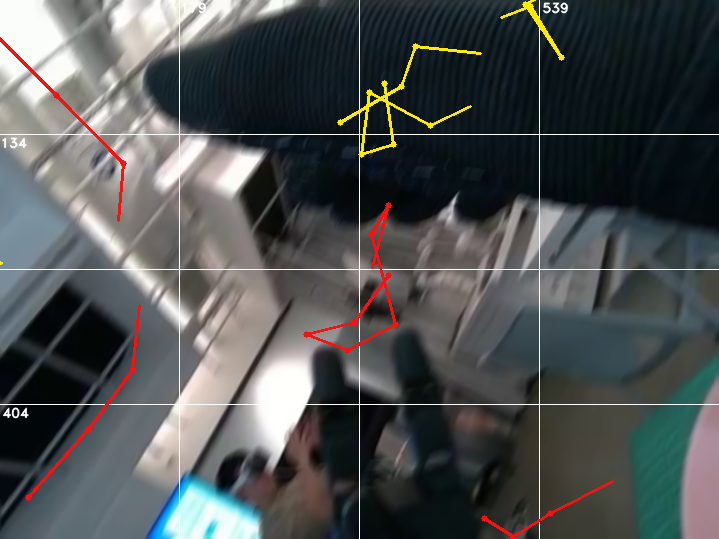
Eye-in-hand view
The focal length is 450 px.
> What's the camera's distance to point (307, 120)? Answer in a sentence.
It's about 75 millimetres away.
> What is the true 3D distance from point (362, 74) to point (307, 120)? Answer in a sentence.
They're about 12 millimetres apart.
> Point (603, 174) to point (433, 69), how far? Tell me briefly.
Just about 28 millimetres.
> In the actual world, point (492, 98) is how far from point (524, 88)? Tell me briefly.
About 4 millimetres apart.
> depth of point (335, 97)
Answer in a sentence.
It's 71 millimetres away.
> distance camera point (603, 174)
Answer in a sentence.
I'd say 62 millimetres.
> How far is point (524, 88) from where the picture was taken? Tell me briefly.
Depth: 62 millimetres.
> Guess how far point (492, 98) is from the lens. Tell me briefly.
Looks like 63 millimetres.
